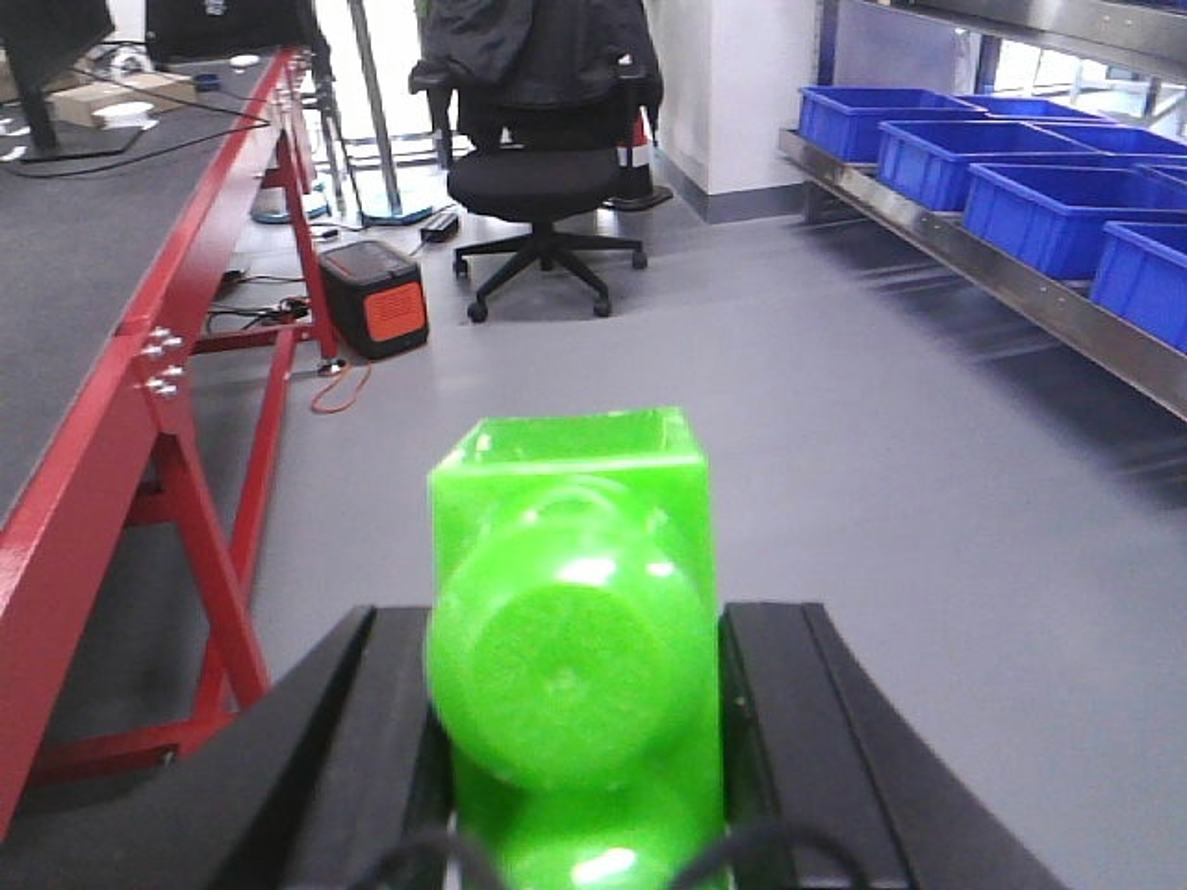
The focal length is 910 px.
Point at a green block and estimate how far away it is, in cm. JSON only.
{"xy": [566, 559], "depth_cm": 8.8}
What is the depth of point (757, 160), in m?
3.25
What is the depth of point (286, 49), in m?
2.57
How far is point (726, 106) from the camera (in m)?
3.15
